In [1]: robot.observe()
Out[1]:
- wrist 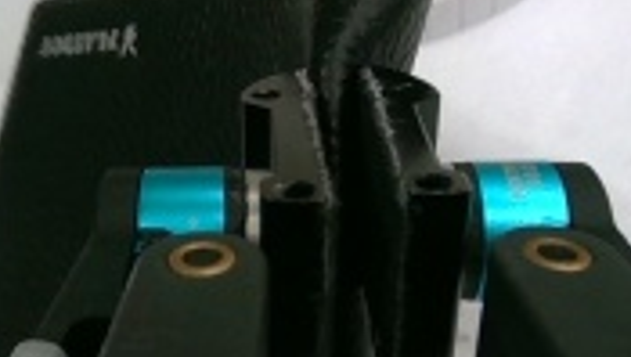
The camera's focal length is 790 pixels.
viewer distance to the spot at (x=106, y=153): 145 mm
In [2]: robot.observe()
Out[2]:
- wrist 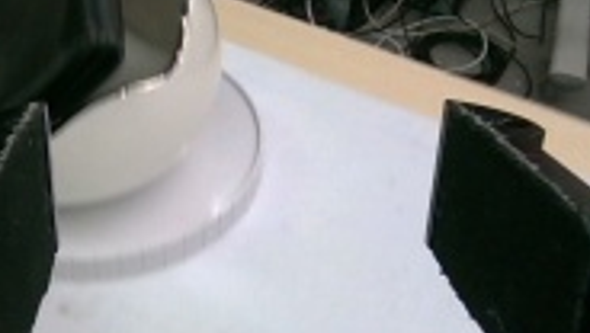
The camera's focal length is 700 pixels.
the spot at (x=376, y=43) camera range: 1625 mm
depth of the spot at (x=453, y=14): 1756 mm
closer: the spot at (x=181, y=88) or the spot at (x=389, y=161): the spot at (x=181, y=88)
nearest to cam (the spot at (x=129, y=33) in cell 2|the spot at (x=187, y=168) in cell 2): the spot at (x=129, y=33) in cell 2
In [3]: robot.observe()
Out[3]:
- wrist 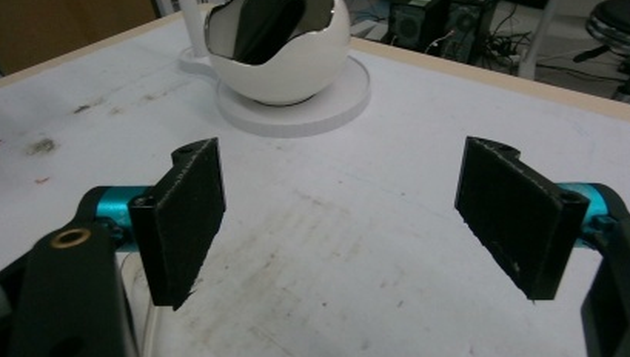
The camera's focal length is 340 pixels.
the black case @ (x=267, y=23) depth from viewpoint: 248 mm
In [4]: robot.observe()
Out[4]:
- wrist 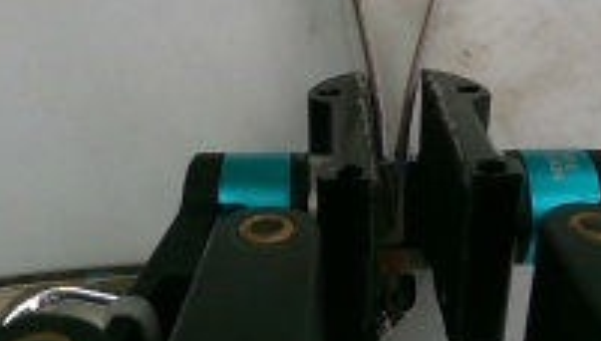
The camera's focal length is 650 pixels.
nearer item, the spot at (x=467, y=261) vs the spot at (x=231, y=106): the spot at (x=467, y=261)
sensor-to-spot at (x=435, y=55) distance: 114 mm
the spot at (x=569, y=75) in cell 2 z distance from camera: 1518 mm
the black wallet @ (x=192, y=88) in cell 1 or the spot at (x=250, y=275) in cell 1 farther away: the black wallet @ (x=192, y=88) in cell 1
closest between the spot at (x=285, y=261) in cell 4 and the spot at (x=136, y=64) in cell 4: the spot at (x=285, y=261) in cell 4
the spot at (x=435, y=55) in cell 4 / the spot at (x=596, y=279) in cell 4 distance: 61 mm
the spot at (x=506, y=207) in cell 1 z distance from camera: 88 mm
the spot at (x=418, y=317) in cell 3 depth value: 188 mm
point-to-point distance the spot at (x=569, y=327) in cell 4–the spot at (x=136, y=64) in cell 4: 88 mm
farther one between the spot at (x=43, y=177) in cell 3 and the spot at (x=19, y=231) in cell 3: the spot at (x=43, y=177) in cell 3
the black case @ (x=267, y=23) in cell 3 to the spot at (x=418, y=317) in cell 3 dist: 223 mm
